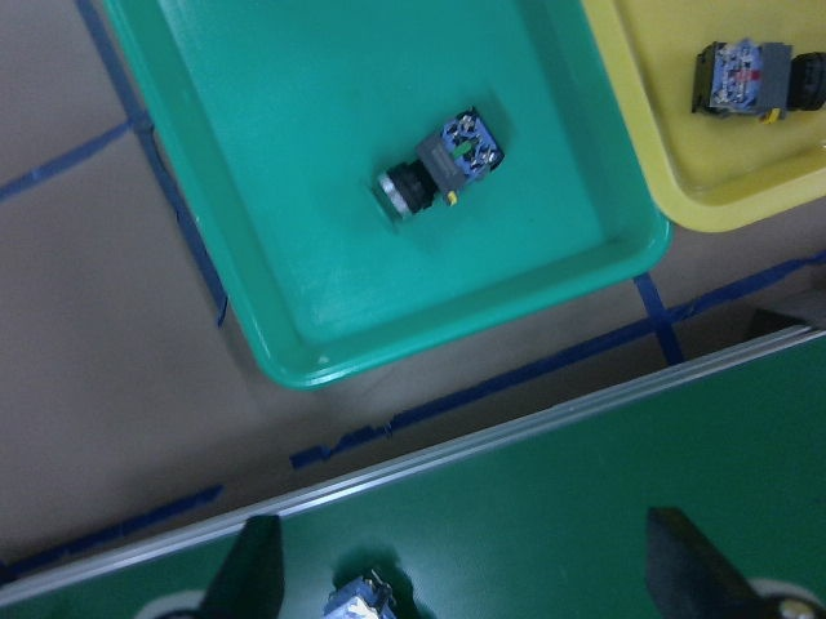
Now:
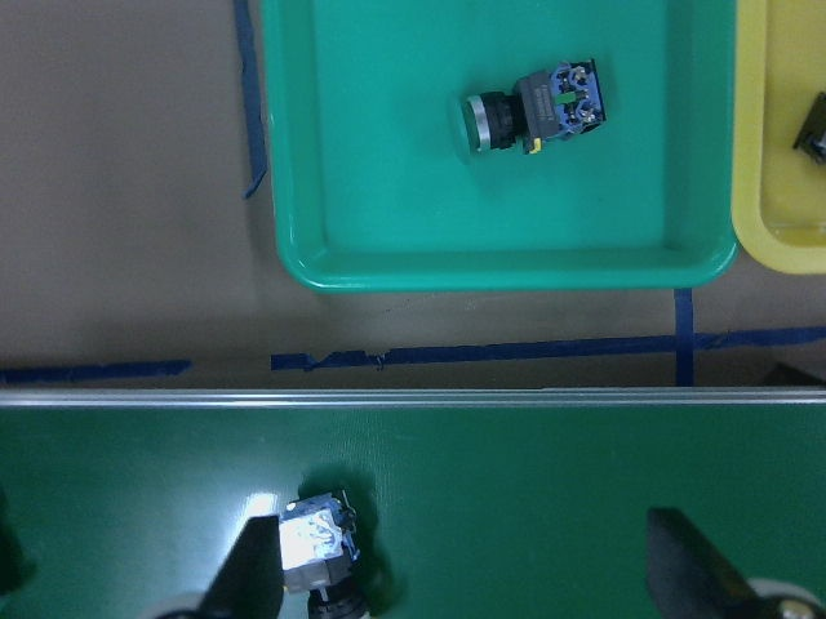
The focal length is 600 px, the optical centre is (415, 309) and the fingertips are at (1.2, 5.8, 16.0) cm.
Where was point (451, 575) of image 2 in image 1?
[495, 616]
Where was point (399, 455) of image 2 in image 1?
[412, 522]
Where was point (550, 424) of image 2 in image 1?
[546, 449]
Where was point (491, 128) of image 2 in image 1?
[405, 198]
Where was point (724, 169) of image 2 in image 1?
[632, 157]
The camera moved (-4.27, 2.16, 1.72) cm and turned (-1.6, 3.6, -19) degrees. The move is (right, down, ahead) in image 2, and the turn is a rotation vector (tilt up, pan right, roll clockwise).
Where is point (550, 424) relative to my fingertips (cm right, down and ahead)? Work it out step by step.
Same point in image 1: (546, 449)
Lens distortion: small
With the camera's turn undone = (546, 449) rotated by (1.6, -3.6, 19) degrees = (458, 459)
Shift in x = 458 − 550 = -92 px
Pixels from centre = 458 − 415 = 43 px
Depth = (focal length × move right − pixels from centre × move ahead) / shift = (600 × (-4.27) − 43 × 1.72) / (-92) = (-2562 − 73.96) / (-92) = -2635.96 / (-92) = 28.7 cm
Right of the camera = (x − centre x) × depth / focal length = (550 − 415) × 28.7 / 600 = 6.5 cm
Down from the camera = (y − centre y) × depth / focal length = (424 − 309) × 28.7 / 600 = 5.5 cm
From the fingertips = (right, down, depth) − fingertips = (6.5, 5.5, 28.7) − (1.2, 5.8, 16.0) = (5.3, -0.3, 12.7) cm
Would closing now pinch that exact spot? no
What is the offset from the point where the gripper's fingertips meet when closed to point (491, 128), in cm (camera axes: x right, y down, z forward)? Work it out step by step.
Same point in image 1: (405, 198)
Lens distortion: small
With the camera's turn undone = (405, 198) rotated by (1.6, -3.6, 19) degrees = (407, 177)
Shift in x = 407 − 491 = -84 px
Pixels from centre = 407 − 415 = -8 px
Depth = (focal length × move right − pixels from centre × move ahead) / shift = (600 × (-4.27) − (-8) × 1.72) / (-84) = (-2562 − (-13.76)) / (-84) = -2548.24 / (-84) = 30.3 cm
Right of the camera = (x − centre x) × depth / focal length = (491 − 415) × 30.3 / 600 = 3.8 cm
Down from the camera = (y − centre y) × depth / focal length = (128 − 309) × 30.3 / 600 = -9.1 cm
From the fingertips = (right, down, depth) − fingertips = (3.8, -9.1, 30.3) − (1.2, 5.8, 16.0) = (2.6, -14.9, 14.3) cm
Would closing now pinch that exact spot? no
